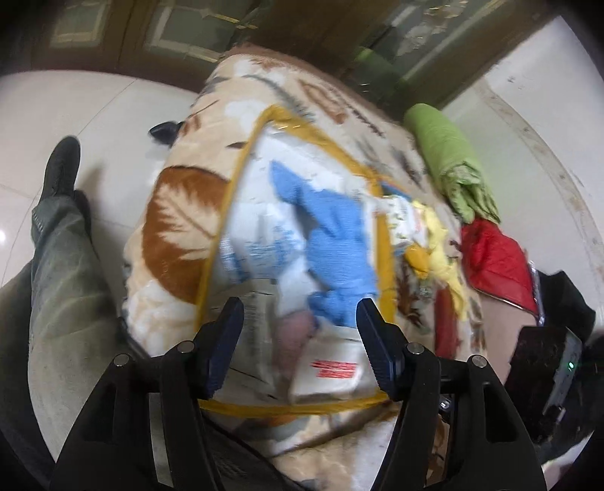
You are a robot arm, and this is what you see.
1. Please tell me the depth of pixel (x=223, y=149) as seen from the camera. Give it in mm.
The camera is 233 millimetres from pixel (x=223, y=149).
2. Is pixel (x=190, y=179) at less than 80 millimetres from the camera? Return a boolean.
false
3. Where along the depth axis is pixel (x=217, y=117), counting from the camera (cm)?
Maybe 25.5 centimetres.
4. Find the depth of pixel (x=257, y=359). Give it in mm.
144 millimetres, roughly.
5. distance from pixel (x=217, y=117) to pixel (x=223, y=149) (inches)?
Somewhere around 2.6 inches.
